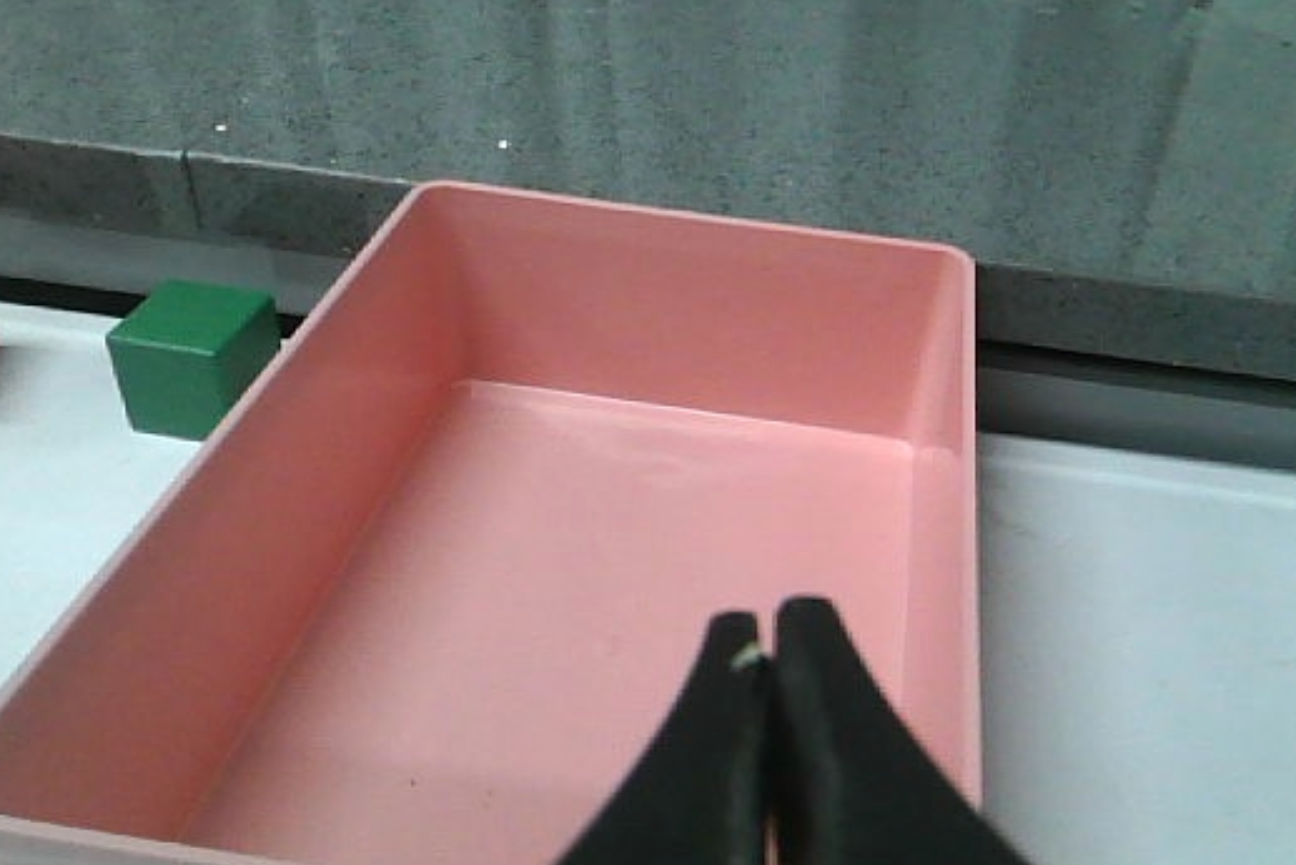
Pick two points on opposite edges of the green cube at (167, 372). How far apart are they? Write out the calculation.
Real size ≈ 6.9 cm
Endpoints: (130, 418), (237, 288)
Size in pixels = √((237 − 130)² + (418 − 288)²) = 168 px
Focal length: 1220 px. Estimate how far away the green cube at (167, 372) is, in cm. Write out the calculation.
Depth = focal length × real size ÷ size in pixels = 1220 × 6.9 ÷ 168 = 50.1 cm
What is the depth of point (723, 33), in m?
0.73
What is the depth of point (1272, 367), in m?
0.53
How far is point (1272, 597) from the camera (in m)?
0.50
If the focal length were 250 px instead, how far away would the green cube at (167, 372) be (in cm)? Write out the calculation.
Depth = focal length × real size ÷ size in pixels = 250 × 6.9 ÷ 168 = 10.3 cm
